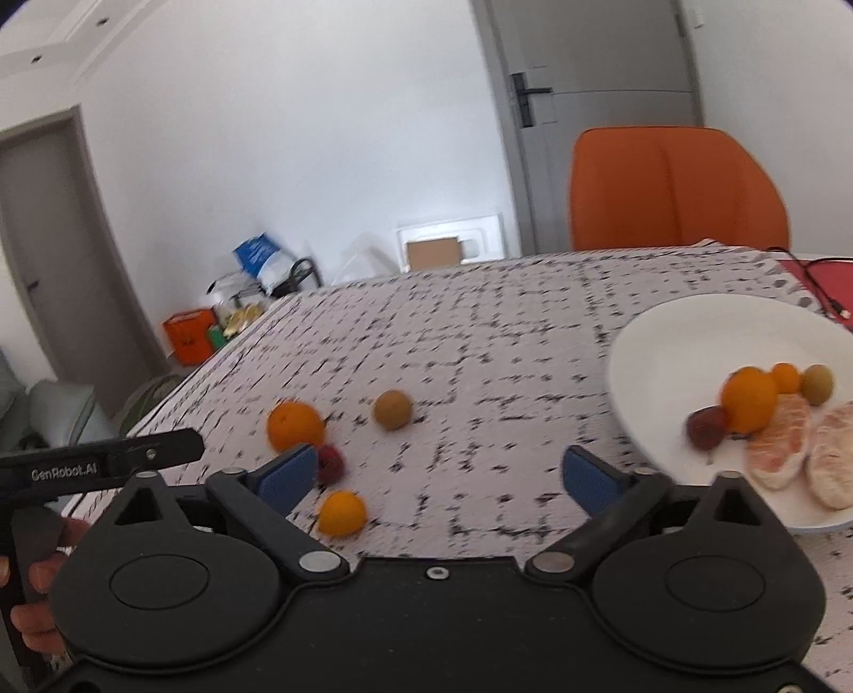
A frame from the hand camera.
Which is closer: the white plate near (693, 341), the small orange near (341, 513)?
The small orange

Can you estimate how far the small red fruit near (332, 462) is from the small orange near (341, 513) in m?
About 0.041 meters

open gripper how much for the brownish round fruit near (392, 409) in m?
About 0.027 meters

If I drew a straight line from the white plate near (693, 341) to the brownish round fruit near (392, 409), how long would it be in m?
About 0.212 meters

